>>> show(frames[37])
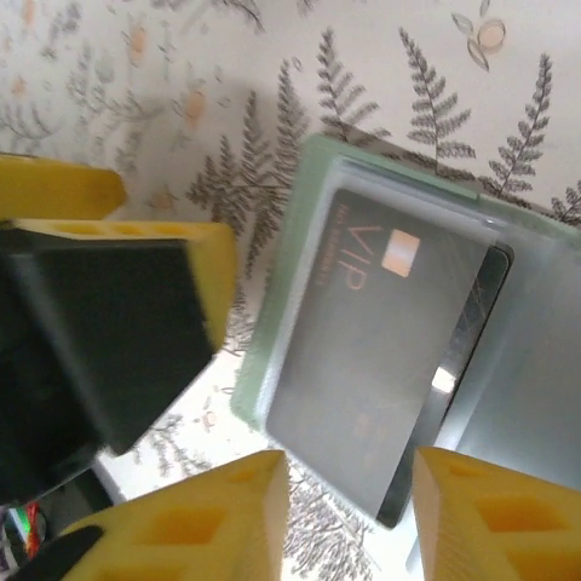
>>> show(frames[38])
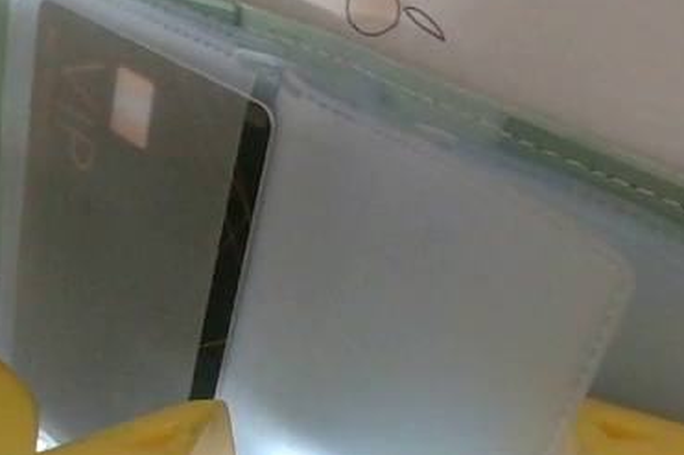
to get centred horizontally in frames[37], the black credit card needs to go left.
